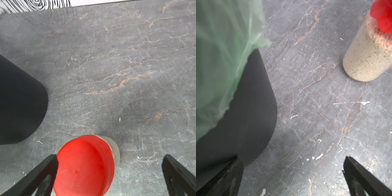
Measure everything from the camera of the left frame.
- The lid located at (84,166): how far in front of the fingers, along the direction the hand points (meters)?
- Approximately 0.012 meters
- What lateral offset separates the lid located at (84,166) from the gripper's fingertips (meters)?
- Left 0.029 meters
